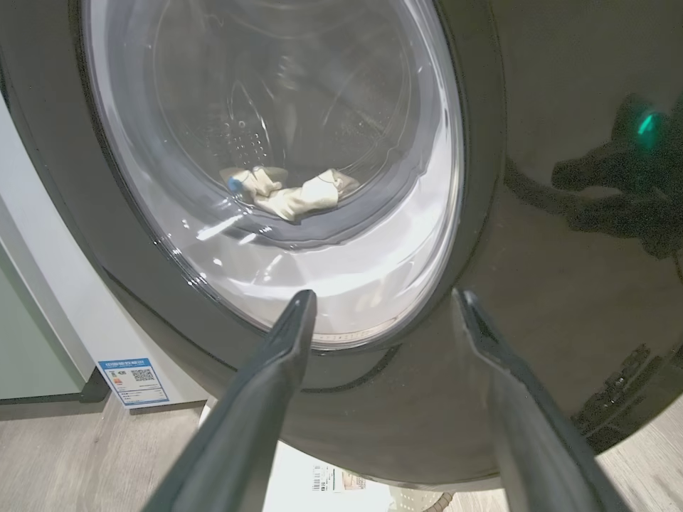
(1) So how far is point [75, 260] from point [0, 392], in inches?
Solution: about 12 inches
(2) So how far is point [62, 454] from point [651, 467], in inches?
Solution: about 38 inches
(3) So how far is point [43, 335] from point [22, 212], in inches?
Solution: about 7 inches
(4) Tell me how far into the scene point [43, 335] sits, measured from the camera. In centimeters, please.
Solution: about 49 centimeters
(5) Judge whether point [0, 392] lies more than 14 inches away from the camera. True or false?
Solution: true
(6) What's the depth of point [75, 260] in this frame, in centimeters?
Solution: about 42 centimeters
